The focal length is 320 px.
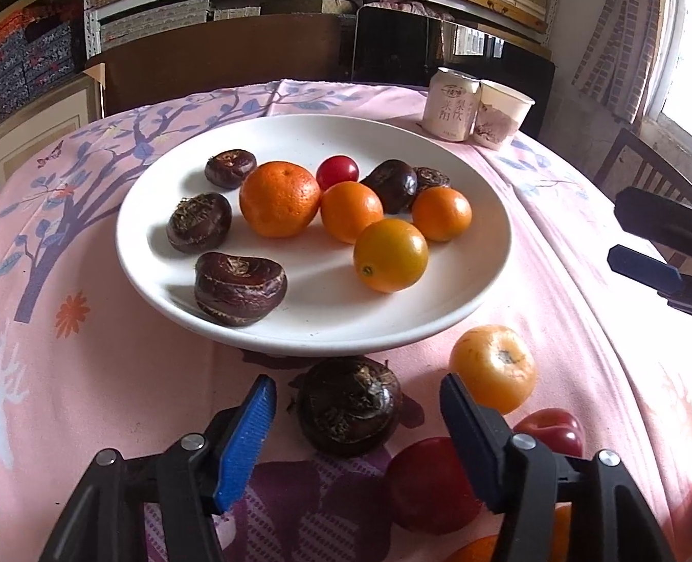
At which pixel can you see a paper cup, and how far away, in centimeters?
[502, 114], 31.3 centimeters

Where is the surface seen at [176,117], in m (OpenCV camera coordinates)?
(-0.233, -0.228, 0.345)

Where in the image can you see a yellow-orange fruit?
[493, 367]

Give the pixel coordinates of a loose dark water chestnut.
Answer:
(350, 406)

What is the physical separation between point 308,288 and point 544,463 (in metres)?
0.133

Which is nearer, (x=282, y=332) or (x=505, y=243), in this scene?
(x=282, y=332)

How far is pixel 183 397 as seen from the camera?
123 mm

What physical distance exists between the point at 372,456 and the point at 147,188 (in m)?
0.210

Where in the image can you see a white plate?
(479,278)

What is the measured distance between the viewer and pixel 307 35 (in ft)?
2.660

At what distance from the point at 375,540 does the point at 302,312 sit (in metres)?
0.109

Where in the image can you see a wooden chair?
(653, 171)

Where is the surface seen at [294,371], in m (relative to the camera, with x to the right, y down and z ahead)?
(-0.024, 0.041, 0.139)

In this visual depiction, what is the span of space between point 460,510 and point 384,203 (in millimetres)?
168

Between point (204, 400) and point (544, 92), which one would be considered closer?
point (204, 400)

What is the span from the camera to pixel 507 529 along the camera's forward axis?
0.141 ft

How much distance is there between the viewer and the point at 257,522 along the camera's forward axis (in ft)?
0.302

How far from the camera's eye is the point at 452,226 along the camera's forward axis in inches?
7.14

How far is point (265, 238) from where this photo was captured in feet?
0.605

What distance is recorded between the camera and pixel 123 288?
158mm

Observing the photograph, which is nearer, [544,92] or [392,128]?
[392,128]

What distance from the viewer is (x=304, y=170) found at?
0.566 ft

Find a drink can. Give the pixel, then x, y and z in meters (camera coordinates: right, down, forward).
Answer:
[451,103], at (0.122, -0.214, 0.316)
